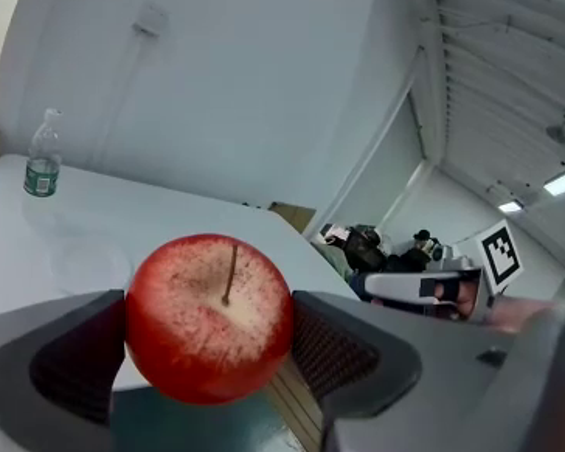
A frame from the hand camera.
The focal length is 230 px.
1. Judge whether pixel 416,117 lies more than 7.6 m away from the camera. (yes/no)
no
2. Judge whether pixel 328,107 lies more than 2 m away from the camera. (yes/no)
no
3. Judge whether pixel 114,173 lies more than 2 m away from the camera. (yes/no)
no
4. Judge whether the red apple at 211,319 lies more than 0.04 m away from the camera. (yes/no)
yes
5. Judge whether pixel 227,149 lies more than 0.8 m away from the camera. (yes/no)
yes
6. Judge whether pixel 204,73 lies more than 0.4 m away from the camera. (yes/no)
yes
